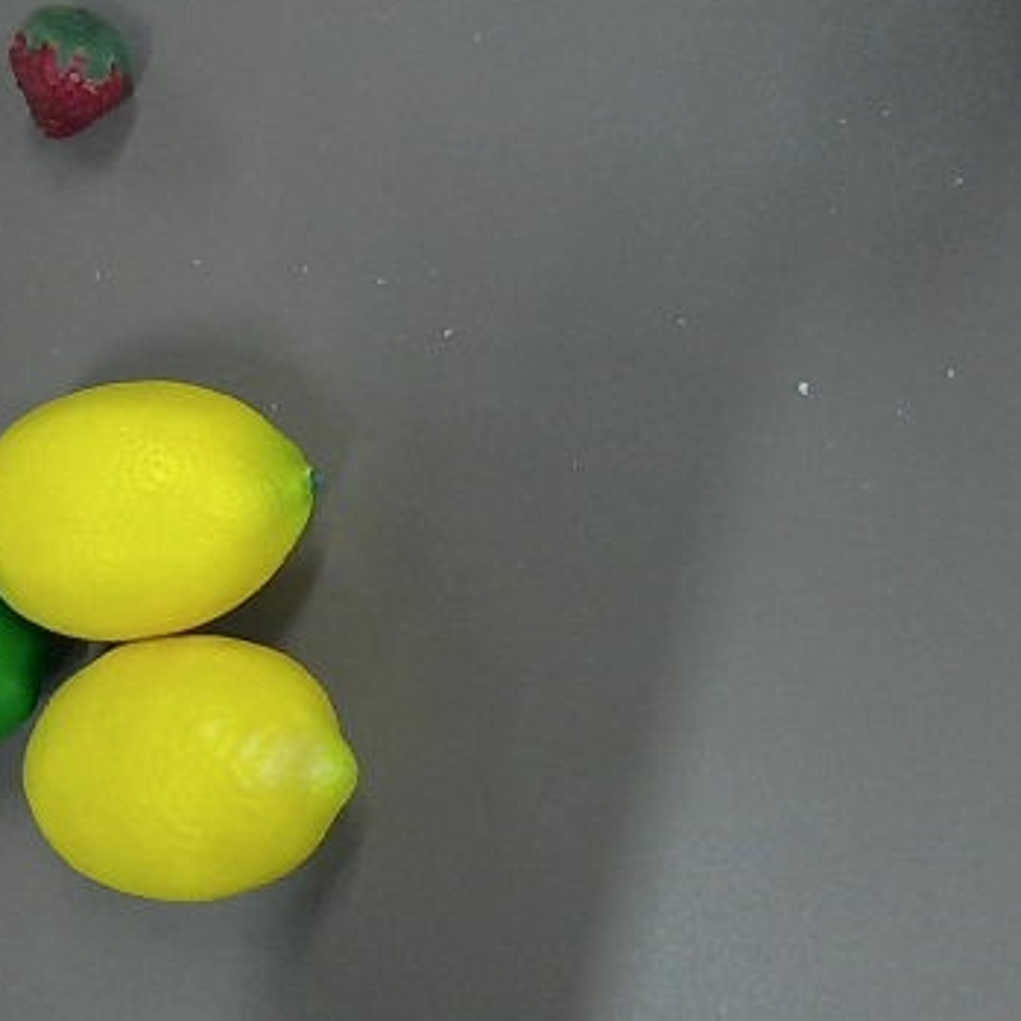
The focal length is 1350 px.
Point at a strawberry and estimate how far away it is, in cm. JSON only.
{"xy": [68, 54], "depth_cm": 37.0}
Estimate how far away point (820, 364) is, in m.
0.356
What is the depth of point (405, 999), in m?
0.371
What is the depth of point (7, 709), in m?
0.360
